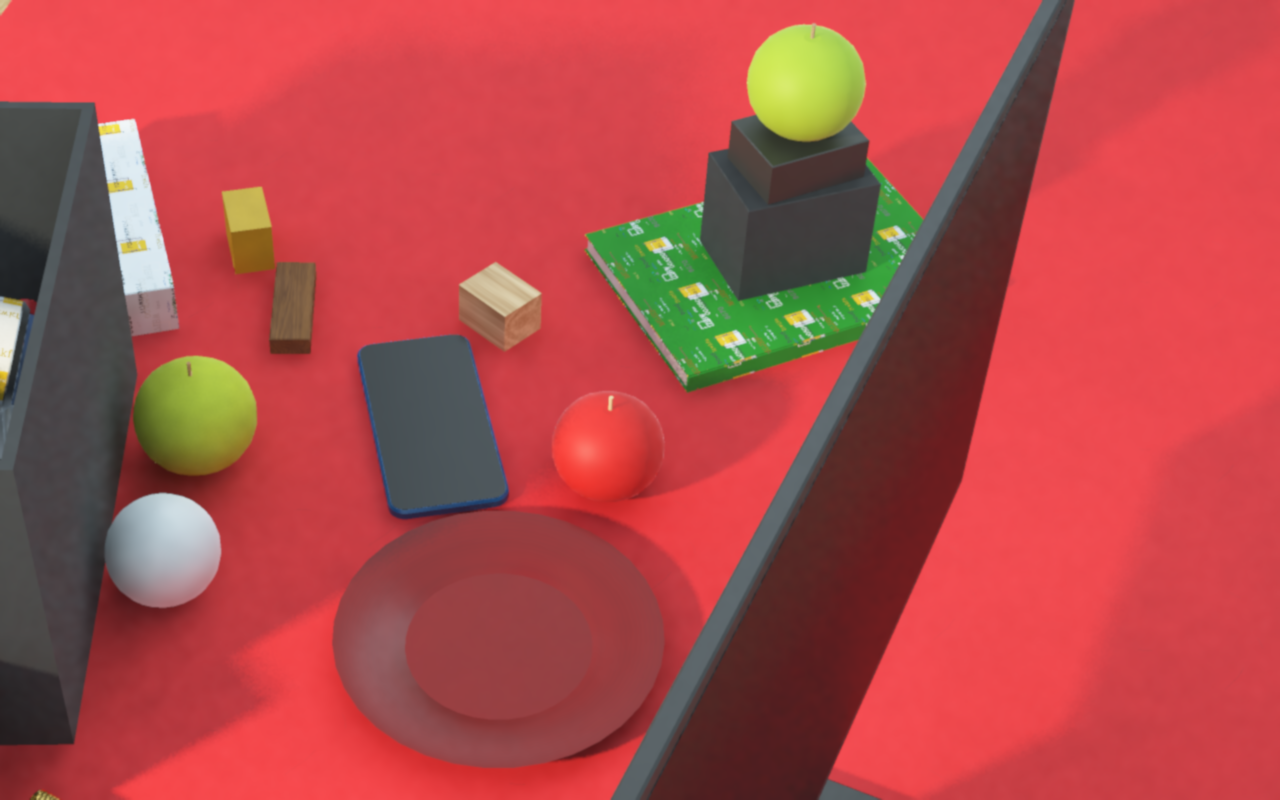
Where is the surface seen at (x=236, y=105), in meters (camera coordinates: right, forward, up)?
(-0.309, 1.587, 0.226)

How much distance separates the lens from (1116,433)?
4.528 ft

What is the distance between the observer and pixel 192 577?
1.20 meters

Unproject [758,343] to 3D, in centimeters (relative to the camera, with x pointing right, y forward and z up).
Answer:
(8.0, 140.3, 3.8)

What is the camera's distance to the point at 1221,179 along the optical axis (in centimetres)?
158.8

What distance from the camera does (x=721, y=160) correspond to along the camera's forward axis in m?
1.42

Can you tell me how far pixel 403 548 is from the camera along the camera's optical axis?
4.112 feet

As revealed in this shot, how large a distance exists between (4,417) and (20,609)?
0.668 feet

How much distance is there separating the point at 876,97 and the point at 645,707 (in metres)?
0.64

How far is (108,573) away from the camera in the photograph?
1245 millimetres

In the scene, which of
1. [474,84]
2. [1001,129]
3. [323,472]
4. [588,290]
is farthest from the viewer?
[474,84]

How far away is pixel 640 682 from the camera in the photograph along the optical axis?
3.903 ft

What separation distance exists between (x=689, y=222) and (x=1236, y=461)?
1.361 feet

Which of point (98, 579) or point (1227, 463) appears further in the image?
point (1227, 463)

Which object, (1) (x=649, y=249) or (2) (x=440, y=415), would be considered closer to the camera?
(2) (x=440, y=415)

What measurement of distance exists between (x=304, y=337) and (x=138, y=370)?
0.11 m

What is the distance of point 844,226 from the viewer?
55.96 inches
